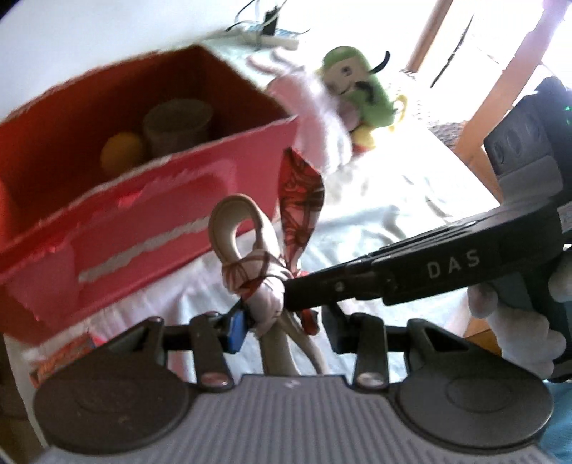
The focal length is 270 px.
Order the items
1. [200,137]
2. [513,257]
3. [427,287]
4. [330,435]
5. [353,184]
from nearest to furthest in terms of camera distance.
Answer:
[330,435] → [513,257] → [427,287] → [200,137] → [353,184]

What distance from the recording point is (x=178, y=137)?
0.736 ft

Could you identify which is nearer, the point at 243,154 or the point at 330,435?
the point at 330,435

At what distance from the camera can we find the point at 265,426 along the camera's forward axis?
0.146ft

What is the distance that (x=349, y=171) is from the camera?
0.38m

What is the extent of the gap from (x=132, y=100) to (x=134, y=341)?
0.841 feet

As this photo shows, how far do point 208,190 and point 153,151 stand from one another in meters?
0.11

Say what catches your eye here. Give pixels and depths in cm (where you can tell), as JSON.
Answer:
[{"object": "pale cloth", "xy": [393, 200]}, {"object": "cream strap", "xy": [246, 250]}, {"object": "red-patterned scarf", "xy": [271, 282], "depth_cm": 12.3}, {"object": "red box", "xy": [143, 171], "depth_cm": 12.4}]

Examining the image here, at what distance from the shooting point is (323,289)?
111 millimetres

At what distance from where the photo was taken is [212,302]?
0.716 ft

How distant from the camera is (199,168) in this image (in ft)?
0.50

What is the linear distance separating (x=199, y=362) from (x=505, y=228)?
0.10 m

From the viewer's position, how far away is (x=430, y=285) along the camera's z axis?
0.08 metres

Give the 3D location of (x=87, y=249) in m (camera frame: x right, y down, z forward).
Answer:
(-0.130, 0.008, 0.130)

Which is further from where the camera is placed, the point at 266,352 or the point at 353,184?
the point at 353,184

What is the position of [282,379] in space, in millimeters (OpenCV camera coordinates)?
(-3, 36, 60)

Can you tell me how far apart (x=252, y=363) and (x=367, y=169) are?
1.075 ft

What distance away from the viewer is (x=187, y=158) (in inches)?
5.51
